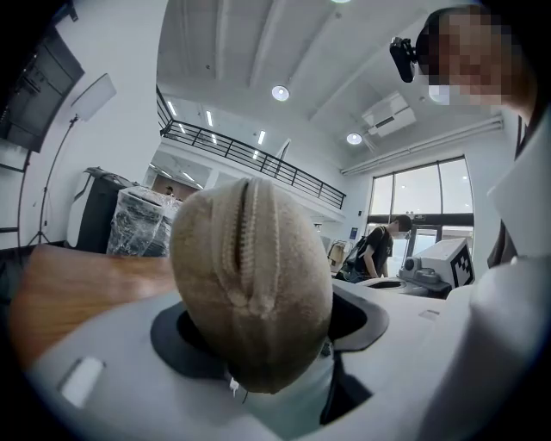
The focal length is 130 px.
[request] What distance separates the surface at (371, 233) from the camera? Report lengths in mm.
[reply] 1390 mm
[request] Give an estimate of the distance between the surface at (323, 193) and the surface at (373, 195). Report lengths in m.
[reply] 1.909 m
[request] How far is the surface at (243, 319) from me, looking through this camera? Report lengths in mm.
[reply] 57 mm
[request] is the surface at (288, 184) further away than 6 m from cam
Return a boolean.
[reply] false
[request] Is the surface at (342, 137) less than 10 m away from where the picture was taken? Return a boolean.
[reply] true
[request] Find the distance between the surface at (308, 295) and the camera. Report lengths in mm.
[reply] 61 mm
